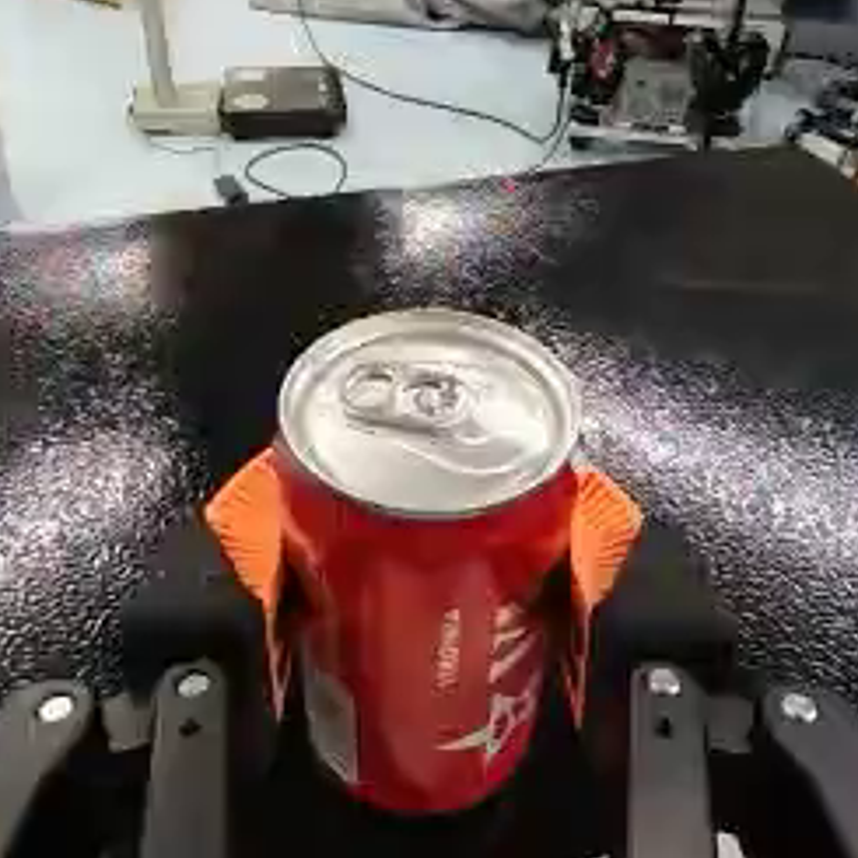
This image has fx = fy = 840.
The red can near <425, 642> less wide than 10 centimeters? True or false?
true
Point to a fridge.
no fridge visible
